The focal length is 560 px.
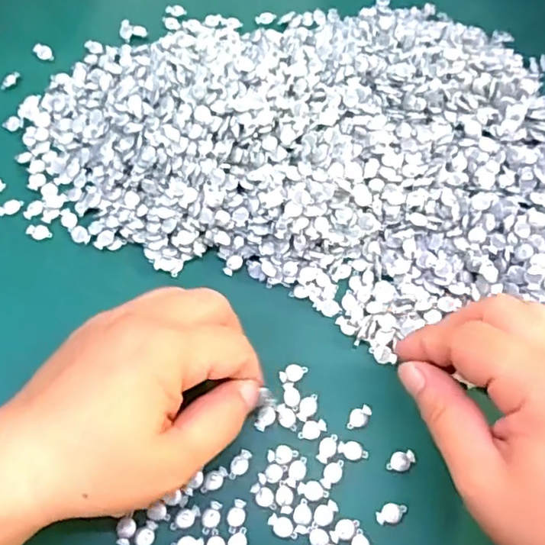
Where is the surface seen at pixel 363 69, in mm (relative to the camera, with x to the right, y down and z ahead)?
(53, -117, 325)

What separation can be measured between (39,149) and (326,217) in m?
0.176

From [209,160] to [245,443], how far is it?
0.484ft

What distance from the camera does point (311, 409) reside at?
27.8 cm

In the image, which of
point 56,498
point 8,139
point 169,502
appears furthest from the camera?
point 8,139

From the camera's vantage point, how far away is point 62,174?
32.6 cm

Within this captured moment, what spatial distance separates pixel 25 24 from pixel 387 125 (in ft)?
0.830

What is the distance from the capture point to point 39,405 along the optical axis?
20.9 centimetres

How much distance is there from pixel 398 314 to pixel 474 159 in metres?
0.100

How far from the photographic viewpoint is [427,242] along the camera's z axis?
30.3 cm

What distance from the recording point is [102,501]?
7.89 inches

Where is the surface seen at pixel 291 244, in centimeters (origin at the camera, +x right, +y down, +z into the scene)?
(1.0, -1.5, 30.1)

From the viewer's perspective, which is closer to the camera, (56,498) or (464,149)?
(56,498)

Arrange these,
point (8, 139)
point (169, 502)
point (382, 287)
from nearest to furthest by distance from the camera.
point (169, 502) → point (382, 287) → point (8, 139)

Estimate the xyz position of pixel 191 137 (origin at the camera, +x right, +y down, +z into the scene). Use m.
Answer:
(-0.044, -0.073, 0.303)

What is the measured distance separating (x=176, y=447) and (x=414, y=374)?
10.1 centimetres

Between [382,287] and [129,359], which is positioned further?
[382,287]

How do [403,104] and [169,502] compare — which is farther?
[403,104]

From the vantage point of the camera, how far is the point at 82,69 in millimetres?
355

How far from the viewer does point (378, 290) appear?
30.2 centimetres

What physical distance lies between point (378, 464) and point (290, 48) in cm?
24.6

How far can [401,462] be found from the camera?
0.269 metres

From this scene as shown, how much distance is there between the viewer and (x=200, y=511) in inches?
10.17
